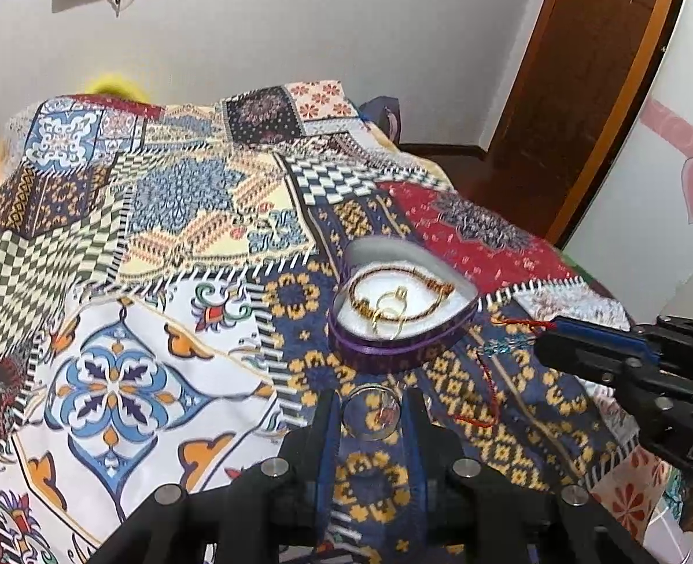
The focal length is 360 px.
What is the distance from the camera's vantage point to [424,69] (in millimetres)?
1552

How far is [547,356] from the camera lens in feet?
0.46

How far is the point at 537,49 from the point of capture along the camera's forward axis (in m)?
1.50

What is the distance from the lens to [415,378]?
214 mm

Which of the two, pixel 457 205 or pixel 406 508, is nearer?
pixel 406 508

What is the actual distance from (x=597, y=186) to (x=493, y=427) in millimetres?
1166

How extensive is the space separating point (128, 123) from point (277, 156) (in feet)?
1.00

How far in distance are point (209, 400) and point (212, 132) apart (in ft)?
1.95

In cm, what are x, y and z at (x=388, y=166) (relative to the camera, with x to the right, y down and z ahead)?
(6.3, -18.1, 53.2)

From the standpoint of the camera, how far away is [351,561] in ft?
0.38

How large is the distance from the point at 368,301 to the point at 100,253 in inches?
9.27

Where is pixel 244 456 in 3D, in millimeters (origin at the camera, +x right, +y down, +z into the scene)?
(-49, 79, 146)

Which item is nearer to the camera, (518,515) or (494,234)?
(518,515)

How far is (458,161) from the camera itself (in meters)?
2.05

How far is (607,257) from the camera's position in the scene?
974 millimetres

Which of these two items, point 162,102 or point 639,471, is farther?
point 162,102

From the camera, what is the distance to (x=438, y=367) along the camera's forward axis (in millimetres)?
221

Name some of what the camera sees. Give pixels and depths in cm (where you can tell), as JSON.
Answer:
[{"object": "beaded bracelet", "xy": [413, 279]}, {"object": "bangle", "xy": [372, 413]}, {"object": "heart-shaped jewelry box", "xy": [401, 308], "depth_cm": 22.8}, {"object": "patchwork bedspread", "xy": [153, 262], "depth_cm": 26.3}]
